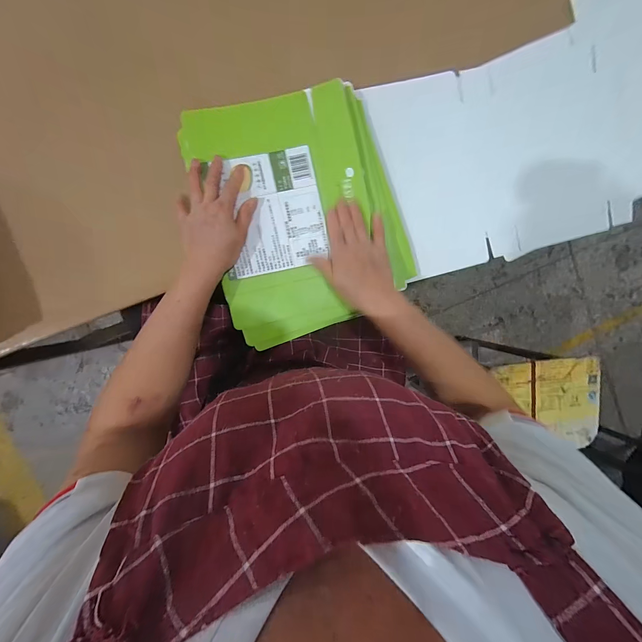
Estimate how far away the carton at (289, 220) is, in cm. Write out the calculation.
Endpoints: (263, 99), (334, 323)
Physical size ≈ 32.7 cm
Size in the image = √((334 − 263)² + (323 − 99)²) = 235 px
Focal length ≈ 280 px
Distance from the camera = focal length × physical size ÷ size in the image = 280 × 32.7 ÷ 235 = 39.0 cm
